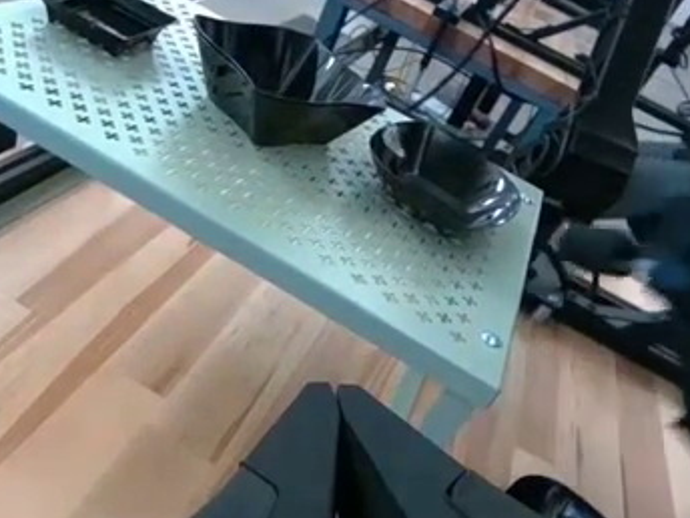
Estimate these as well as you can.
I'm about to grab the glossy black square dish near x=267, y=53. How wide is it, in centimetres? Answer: 10.0 cm
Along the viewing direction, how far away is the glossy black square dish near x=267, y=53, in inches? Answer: 14.8 in
